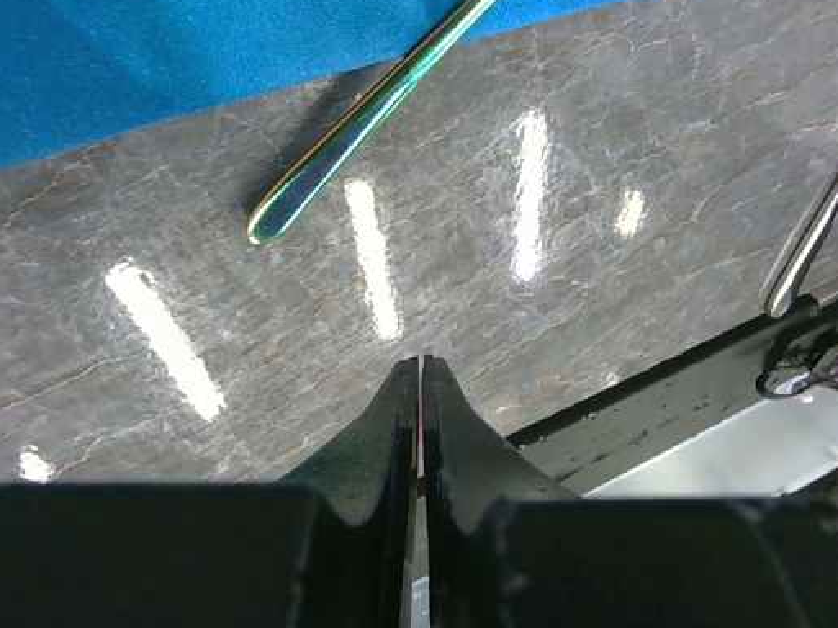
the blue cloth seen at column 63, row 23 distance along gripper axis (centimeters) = 1.5
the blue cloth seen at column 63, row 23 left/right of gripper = left
